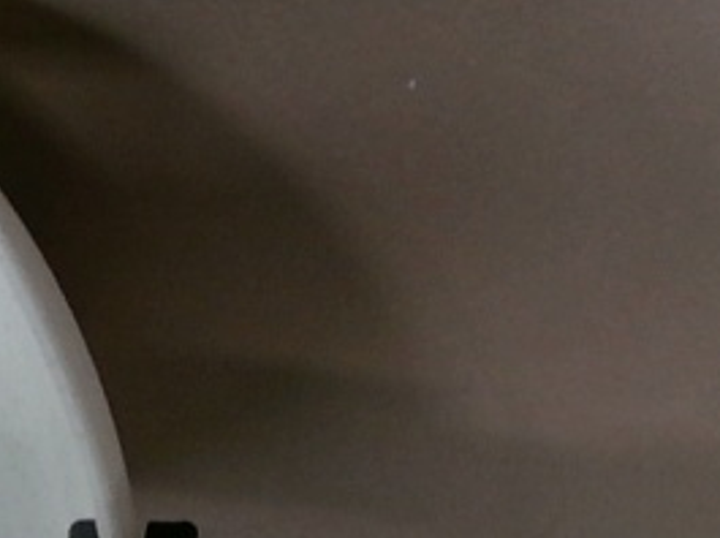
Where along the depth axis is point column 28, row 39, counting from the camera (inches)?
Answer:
Maybe 7.2 in.
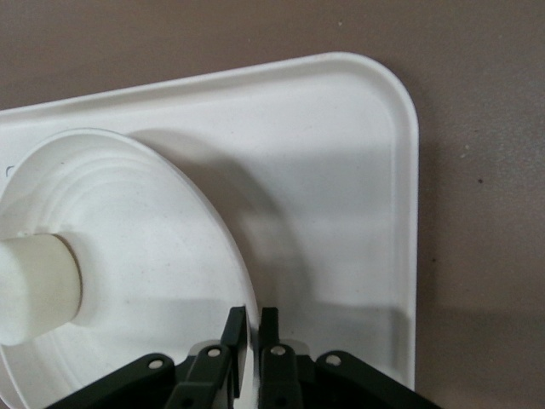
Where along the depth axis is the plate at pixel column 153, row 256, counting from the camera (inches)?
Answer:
Maybe 7.5 in.
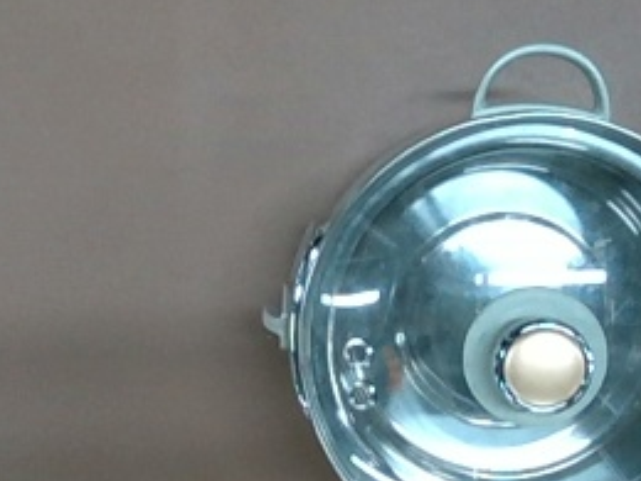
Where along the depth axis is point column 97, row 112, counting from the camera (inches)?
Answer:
Maybe 24.9 in.
